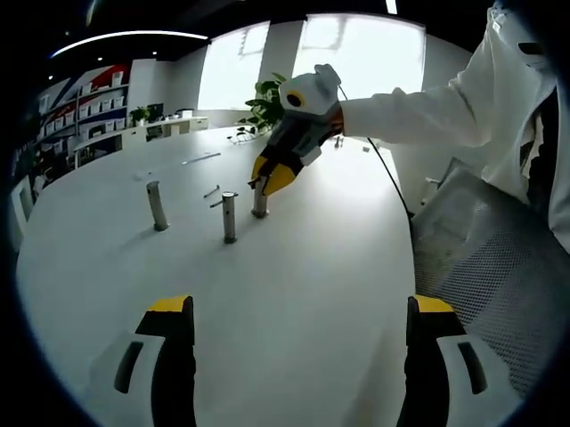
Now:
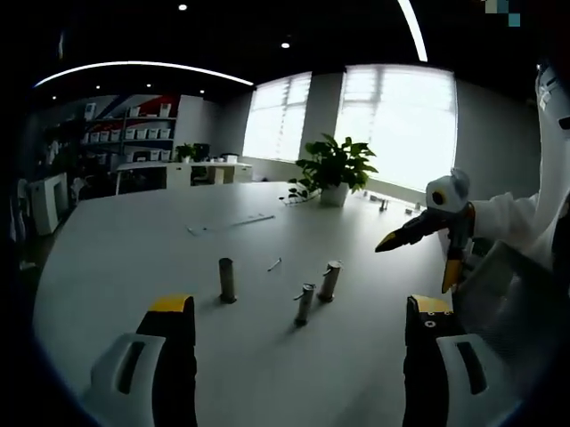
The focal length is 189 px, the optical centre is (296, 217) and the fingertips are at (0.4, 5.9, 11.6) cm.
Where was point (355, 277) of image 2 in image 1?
[294, 196]
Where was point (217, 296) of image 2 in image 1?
[151, 227]
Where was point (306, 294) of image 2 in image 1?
[225, 200]
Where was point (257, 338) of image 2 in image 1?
[185, 258]
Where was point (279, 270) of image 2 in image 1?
[215, 196]
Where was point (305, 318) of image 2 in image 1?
[232, 232]
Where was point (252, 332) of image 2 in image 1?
[180, 253]
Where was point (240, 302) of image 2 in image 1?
[171, 228]
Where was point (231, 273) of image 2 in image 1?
[158, 196]
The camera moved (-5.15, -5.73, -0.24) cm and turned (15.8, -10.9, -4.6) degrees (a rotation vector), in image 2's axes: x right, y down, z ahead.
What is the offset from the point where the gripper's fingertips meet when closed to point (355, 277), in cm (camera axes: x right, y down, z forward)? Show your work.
In image 1: (294, 196)
Lens distortion: too large to triangulate
Depth ≈ 35.1 cm
Right of the camera ≈ 11.9 cm
Down from the camera ≈ 11.9 cm
Offset = (right, down, depth) − fingertips = (11.9, 11.9, 35.1) − (0.4, 5.9, 11.6) = (11.5, 6.0, 23.5) cm
Between the fingers? no
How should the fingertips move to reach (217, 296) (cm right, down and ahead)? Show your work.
In image 1: (151, 227)
Lens distortion: too large to triangulate
Depth ≈ 24.4 cm
Right of the camera ≈ -11.6 cm
Down from the camera ≈ 11.7 cm
Offset = (right, down, depth) − fingertips = (-11.6, 11.7, 24.4) − (0.4, 5.9, 11.6) = (-12.0, 5.8, 12.8) cm
Between the fingers? no
